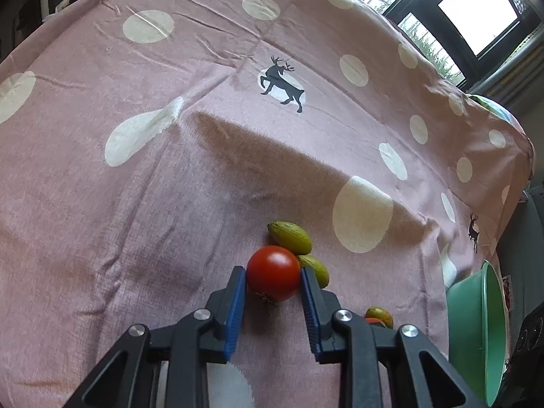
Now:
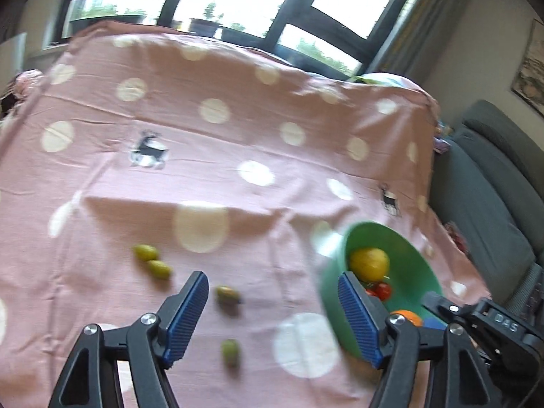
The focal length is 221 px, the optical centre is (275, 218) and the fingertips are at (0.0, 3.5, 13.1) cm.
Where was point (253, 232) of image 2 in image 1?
[406, 240]
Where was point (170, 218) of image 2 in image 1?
[334, 193]
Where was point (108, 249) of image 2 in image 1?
[226, 216]
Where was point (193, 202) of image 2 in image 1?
[360, 179]
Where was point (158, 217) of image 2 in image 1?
[317, 186]
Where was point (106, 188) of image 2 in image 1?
[231, 111]
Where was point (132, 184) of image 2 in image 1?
[268, 119]
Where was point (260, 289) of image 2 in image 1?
[408, 316]
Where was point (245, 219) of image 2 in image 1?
[405, 222]
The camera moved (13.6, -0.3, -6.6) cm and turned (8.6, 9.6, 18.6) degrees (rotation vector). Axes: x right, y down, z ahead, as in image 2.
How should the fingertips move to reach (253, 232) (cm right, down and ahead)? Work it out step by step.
Same point in image 1: (406, 240)
Lens distortion: too large to triangulate
Estimated depth ≈ 28.0 cm
Right of the camera = (x - centre x) · depth / focal length = (253 - 275) · 28.0 / 221 = -2.8 cm
Down from the camera = (y - centre y) · depth / focal length = (232 - 218) · 28.0 / 221 = 1.8 cm
Offset = (right, down, depth) - fingertips = (-2.8, 1.8, 28.0) - (0.0, 3.5, 13.1) = (-2.8, -1.7, 14.9) cm
If I closed now, would that point be between the fingertips? no
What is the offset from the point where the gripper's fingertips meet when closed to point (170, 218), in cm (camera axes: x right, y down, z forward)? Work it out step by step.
Same point in image 1: (334, 193)
Lens distortion: too large to triangulate
Estimated depth ≈ 23.8 cm
Right of the camera ≈ -12.3 cm
Down from the camera ≈ -0.1 cm
Offset = (right, down, depth) - fingertips = (-12.3, -0.1, 23.8) - (0.0, 3.5, 13.1) = (-12.3, -3.6, 10.7) cm
If I closed now, would that point be between the fingertips? no
